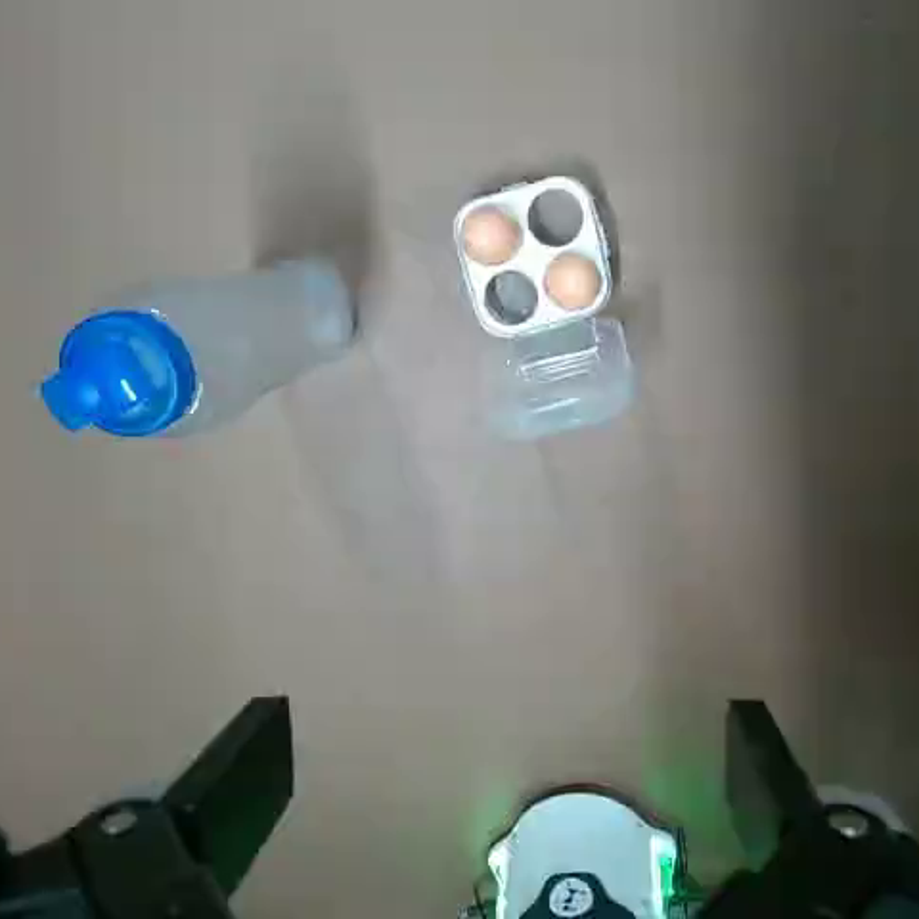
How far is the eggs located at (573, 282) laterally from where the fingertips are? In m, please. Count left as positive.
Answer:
-0.016
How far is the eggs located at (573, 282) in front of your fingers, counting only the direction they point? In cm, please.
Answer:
39.7
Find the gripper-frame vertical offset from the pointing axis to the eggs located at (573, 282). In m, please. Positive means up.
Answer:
0.136
